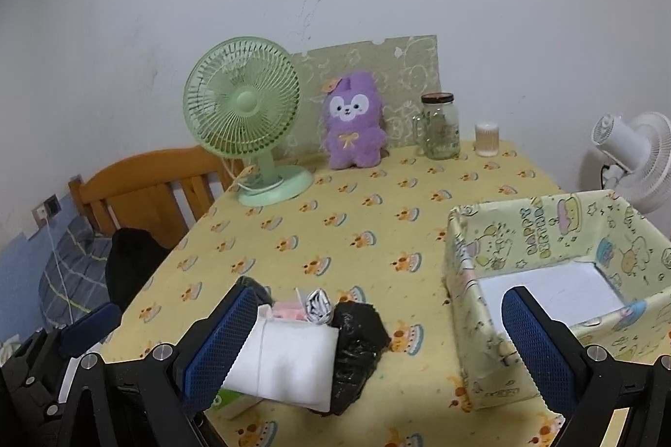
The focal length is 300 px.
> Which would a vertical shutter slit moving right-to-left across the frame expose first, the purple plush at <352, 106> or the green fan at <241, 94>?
the purple plush
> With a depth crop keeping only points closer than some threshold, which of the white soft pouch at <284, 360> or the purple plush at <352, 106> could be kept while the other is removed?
the white soft pouch
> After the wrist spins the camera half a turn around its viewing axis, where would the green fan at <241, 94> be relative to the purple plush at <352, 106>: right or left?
right
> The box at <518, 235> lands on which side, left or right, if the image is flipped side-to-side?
left
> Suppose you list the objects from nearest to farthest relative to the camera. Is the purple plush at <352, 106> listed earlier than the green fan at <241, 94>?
no
